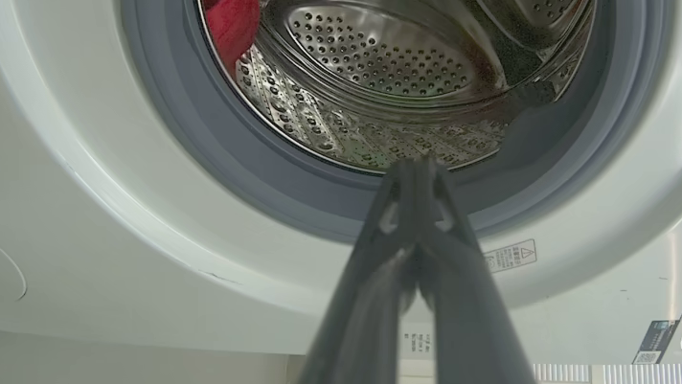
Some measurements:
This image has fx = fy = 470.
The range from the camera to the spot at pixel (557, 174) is 32.3 centimetres.
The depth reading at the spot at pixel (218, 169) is 37.7 centimetres.
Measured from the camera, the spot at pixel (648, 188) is 31.4 centimetres away.
